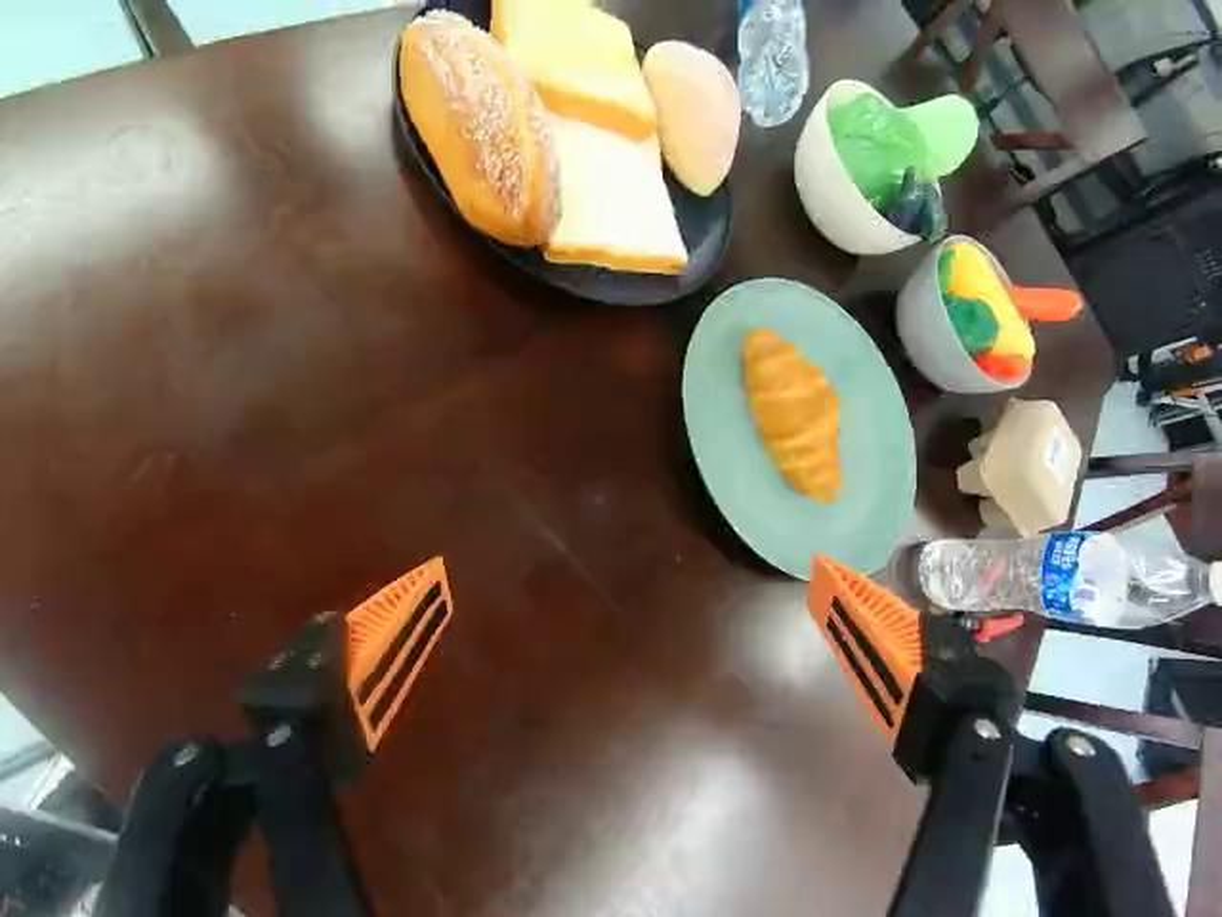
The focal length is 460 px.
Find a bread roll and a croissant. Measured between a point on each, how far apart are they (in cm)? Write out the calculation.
Bread roll: pixel (472, 104), depth: about 23.4 cm
Croissant: pixel (791, 396), depth: about 34.3 cm
Gap in the image plane: about 24.2 cm
Depth gap = 34.3 - 23.4 = 10.9 cm
Straight-line distance = sqrt(gap in the image plane^2 + depth gap^2) = sqrt(24.2^2 + 10.9^2) = 26.5 cm
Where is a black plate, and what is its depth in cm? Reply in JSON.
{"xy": [701, 214], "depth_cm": 38.3}
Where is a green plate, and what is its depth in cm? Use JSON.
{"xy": [783, 524], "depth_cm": 35.6}
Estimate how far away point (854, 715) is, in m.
0.355
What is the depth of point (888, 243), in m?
0.434
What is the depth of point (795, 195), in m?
0.471
